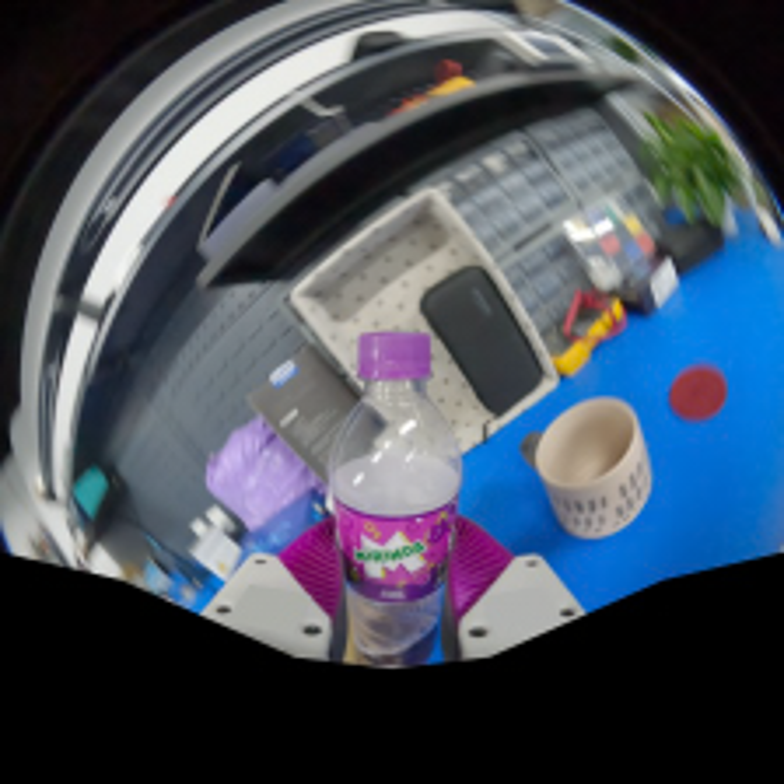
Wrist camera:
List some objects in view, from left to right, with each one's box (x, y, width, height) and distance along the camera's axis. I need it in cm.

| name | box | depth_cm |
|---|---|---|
| purple plastic bag | [206, 416, 120, 116] | 49.2 |
| dark gray box | [248, 346, 109, 137] | 46.8 |
| white plastic basket | [290, 189, 270, 263] | 45.2 |
| black rectangular case | [420, 266, 122, 150] | 39.4 |
| beige mug | [522, 399, 129, 140] | 24.8 |
| red and yellow tool | [553, 290, 73, 88] | 39.3 |

